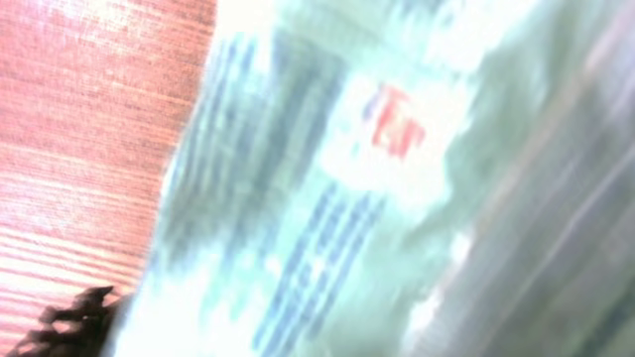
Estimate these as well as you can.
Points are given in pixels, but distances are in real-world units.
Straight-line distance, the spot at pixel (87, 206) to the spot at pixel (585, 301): 22.8 cm.
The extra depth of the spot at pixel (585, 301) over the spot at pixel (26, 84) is 2.7 cm.
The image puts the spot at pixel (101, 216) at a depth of 13.7 cm.
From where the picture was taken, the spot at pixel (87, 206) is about 13.5 cm away.
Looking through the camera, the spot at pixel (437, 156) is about 13.8 cm away.
